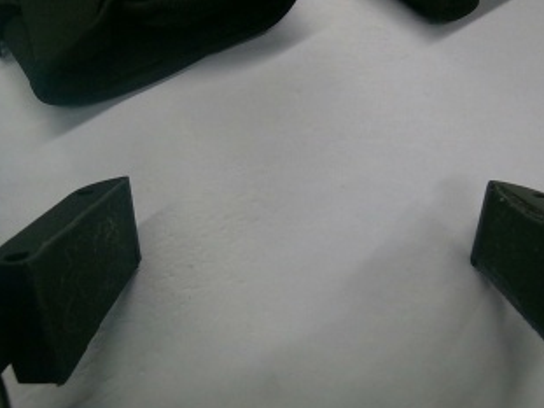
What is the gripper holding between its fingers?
The gripper isn't holding anything between its fingers.

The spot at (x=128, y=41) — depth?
As far as I can tell, the spot at (x=128, y=41) is 0.120 m from the camera.

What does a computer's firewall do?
A firewall monitors network traffic and blocks connections that its rules don't allow.

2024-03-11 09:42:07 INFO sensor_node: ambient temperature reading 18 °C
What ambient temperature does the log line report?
The log line reports an ambient temperature of 18 °C.

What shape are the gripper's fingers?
They are blocky, with flat faces and fairly straight edges.

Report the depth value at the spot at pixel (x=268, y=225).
The spot at pixel (x=268, y=225) appears at a camera distance of 0.104 m.

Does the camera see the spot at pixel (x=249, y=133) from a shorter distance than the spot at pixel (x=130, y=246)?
nope

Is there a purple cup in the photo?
No, there is no purple cup in the photo.

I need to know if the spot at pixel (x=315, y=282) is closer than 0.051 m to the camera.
nope

